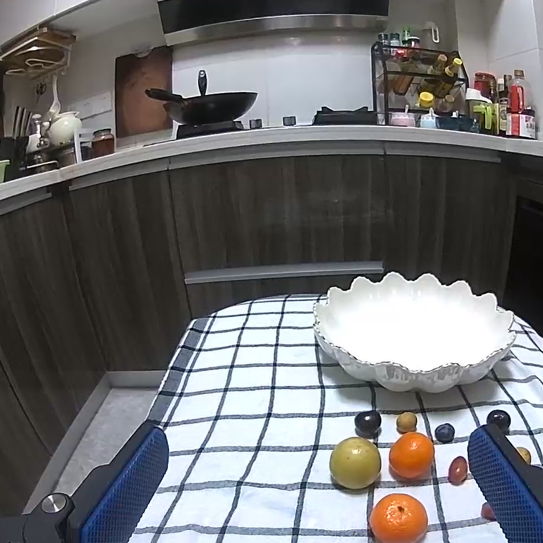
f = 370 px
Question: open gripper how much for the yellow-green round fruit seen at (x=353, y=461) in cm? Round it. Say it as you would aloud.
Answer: Five centimetres.

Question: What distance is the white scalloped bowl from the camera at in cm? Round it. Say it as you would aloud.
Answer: Fifty-six centimetres.

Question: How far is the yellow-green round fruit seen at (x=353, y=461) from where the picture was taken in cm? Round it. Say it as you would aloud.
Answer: Thirty centimetres.

